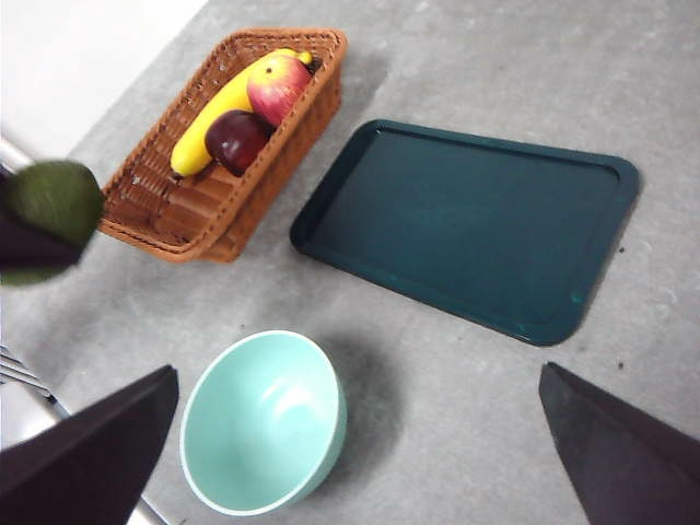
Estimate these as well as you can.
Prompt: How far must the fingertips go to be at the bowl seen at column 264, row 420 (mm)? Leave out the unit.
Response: 289

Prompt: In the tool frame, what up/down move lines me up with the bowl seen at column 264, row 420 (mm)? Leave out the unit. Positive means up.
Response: -183

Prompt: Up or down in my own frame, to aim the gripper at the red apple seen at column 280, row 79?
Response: up

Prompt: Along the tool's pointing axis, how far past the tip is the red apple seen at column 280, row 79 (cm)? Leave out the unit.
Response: 42

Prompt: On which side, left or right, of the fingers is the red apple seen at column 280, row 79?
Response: left

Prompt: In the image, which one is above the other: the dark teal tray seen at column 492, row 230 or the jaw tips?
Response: the dark teal tray seen at column 492, row 230

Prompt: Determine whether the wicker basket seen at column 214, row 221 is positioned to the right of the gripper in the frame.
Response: no

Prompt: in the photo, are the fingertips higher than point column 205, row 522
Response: yes

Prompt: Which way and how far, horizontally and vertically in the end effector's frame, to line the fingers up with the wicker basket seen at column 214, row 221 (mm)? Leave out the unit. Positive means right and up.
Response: [-128, -53]

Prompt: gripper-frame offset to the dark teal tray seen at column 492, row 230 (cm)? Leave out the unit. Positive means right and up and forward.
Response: [11, -5, 27]

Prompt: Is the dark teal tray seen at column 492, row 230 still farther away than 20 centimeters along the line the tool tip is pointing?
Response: yes

